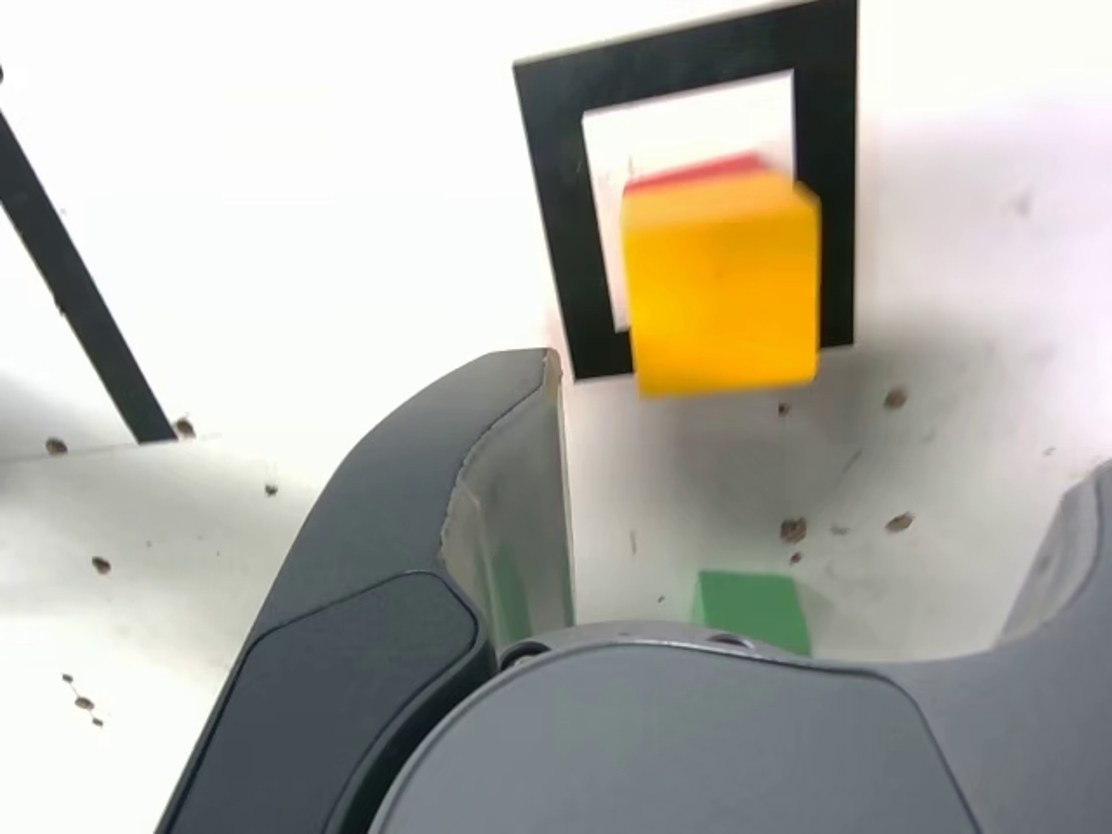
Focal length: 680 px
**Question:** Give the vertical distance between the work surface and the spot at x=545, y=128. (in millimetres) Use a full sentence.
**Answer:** Measured up from the work surface, the spot at x=545, y=128 is at 0 millimeters.

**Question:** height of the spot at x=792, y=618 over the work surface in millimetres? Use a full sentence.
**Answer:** Measured up from the work surface, the spot at x=792, y=618 is at 22 millimeters.

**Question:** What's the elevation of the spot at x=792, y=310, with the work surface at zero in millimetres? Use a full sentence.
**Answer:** Relative to the work surface, the height of the spot at x=792, y=310 is 82 millimeters.

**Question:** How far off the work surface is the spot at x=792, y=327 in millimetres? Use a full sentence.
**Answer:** Relative to the work surface, the height of the spot at x=792, y=327 is 82 millimeters.

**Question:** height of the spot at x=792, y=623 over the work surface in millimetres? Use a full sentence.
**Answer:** Relative to the work surface, the height of the spot at x=792, y=623 is 24 millimeters.

